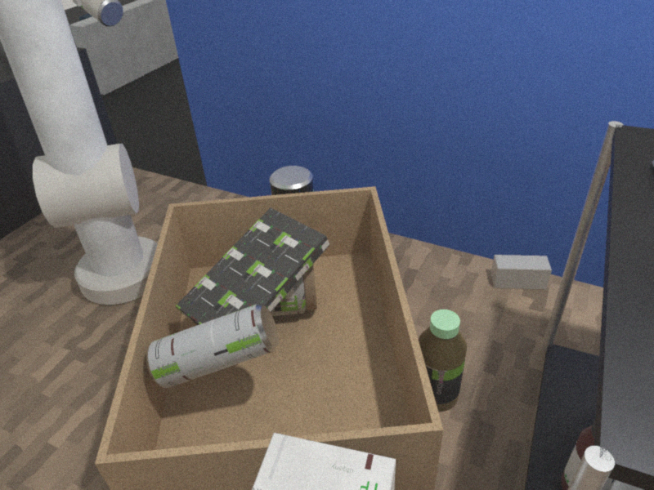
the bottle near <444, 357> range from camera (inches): 21.9
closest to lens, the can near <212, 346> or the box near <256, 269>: can
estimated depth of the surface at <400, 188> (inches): 45.2
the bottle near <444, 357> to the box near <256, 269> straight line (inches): 9.7
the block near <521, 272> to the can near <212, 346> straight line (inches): 17.4
